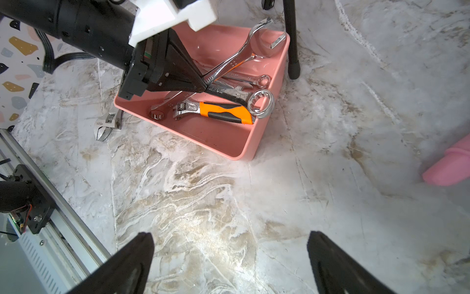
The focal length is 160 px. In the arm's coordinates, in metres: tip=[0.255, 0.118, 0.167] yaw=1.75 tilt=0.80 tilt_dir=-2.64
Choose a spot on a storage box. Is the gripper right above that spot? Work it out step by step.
Storage box: at (221, 137)
Going straight down, the gripper lands at: (265, 215)
Gap right in the picture ≈ -0.068 m
Gap up in the picture ≈ 0.114 m
Picture right, in the arm's axes = (cos(yaw), sin(yaw)) = (cos(1.75), sin(1.75)) = (-0.178, 0.984)
Picture up, in the arm's axes = (-sin(yaw), cos(yaw)) = (-0.984, -0.178)
Move = gap right × picture right + gap up × picture up = -0.068 × (-0.178, 0.984) + 0.114 × (-0.984, -0.178) = (-0.100, -0.087) m
New position = tip + move = (0.255, 0.118) + (-0.100, -0.087) = (0.155, 0.031) m
Distance to move = √((-0.100)² + (-0.087)²) = 0.133 m
Lined up (within 0.02 m)? 0.133 ≥ 0.02, so no
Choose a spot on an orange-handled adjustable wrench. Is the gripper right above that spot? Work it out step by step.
Orange-handled adjustable wrench: at (223, 113)
Going straight down, the gripper lands at: (265, 215)
Gap right in the picture ≈ -0.059 m
Gap up in the picture ≈ 0.147 m
Picture right, in the arm's axes = (cos(yaw), sin(yaw)) = (cos(1.75), sin(1.75)) = (-0.178, 0.984)
Picture up, in the arm's axes = (-sin(yaw), cos(yaw)) = (-0.984, -0.178)
Move = gap right × picture right + gap up × picture up = -0.059 × (-0.178, 0.984) + 0.147 × (-0.984, -0.178) = (-0.134, -0.084) m
New position = tip + move = (0.255, 0.118) + (-0.134, -0.084) = (0.121, 0.034) m
Distance to move = √((-0.134)² + (-0.084)²) = 0.158 m
Lined up (within 0.02 m)? 0.158 ≥ 0.02, so no
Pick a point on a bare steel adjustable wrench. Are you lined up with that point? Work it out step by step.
Bare steel adjustable wrench: at (106, 124)
Going straight down, the gripper lands at: (265, 215)
Gap right in the picture ≈ -0.333 m
Gap up in the picture ≈ 0.164 m
Picture right, in the arm's axes = (cos(yaw), sin(yaw)) = (cos(1.75), sin(1.75)) = (-0.178, 0.984)
Picture up, in the arm's axes = (-sin(yaw), cos(yaw)) = (-0.984, -0.178)
Move = gap right × picture right + gap up × picture up = -0.333 × (-0.178, 0.984) + 0.164 × (-0.984, -0.178) = (-0.102, -0.357) m
New position = tip + move = (0.255, 0.118) + (-0.102, -0.357) = (0.153, -0.239) m
Distance to move = √((-0.102)² + (-0.357)²) = 0.371 m
Lined up (within 0.02 m)? 0.371 ≥ 0.02, so no
